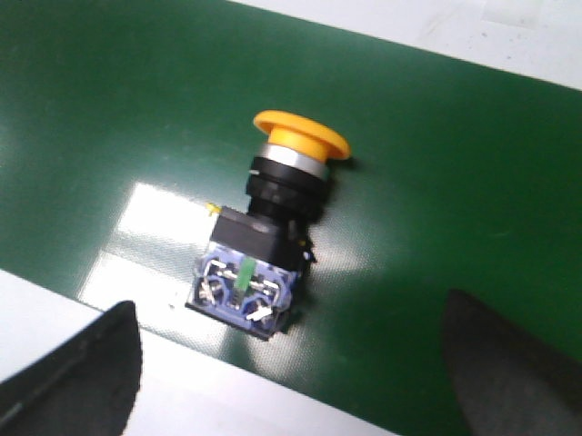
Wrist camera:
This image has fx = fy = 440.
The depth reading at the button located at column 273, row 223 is 15.7 centimetres.
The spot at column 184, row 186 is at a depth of 18.5 centimetres.
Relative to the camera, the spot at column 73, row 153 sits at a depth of 19.3 centimetres.
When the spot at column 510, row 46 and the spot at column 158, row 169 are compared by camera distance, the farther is the spot at column 510, row 46.
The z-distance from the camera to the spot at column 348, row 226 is 17.6 centimetres.
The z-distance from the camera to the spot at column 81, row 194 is 19.0 centimetres.
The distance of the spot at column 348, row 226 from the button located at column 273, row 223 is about 3.4 centimetres.
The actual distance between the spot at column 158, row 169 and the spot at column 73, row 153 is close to 3.9 centimetres.
